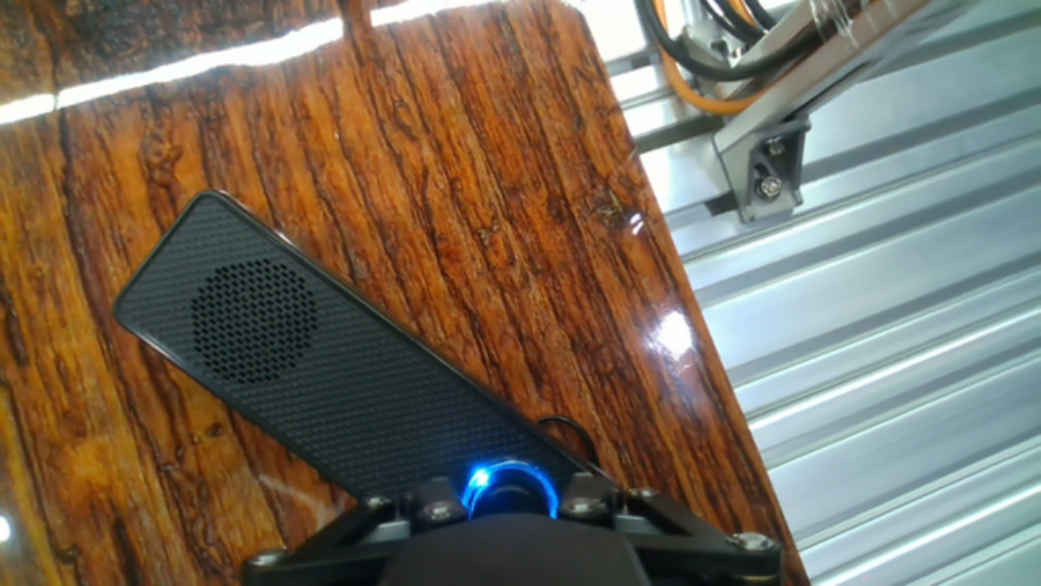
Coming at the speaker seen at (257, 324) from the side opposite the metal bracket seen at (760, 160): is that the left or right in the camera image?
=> left
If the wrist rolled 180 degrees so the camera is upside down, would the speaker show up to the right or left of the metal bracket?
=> right
